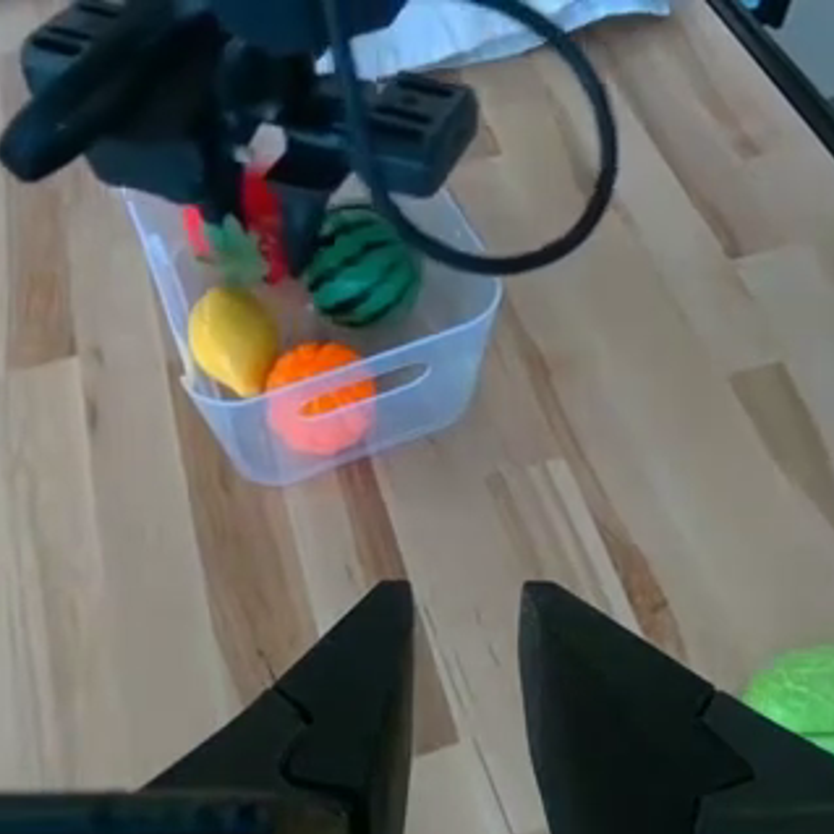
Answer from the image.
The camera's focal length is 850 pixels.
Input: The striped watermelon — depth? No need to be exact. Tell me briefly.
Output: 406 millimeters.
Input: is the lemon at (x=231, y=325) over 62 millimeters wide
Output: No.
Input: Calculate the distance from the striped watermelon at (x=364, y=265) to the lemon at (x=231, y=325). No need to be exact. Tell me briefly.
Output: Around 70 millimeters.
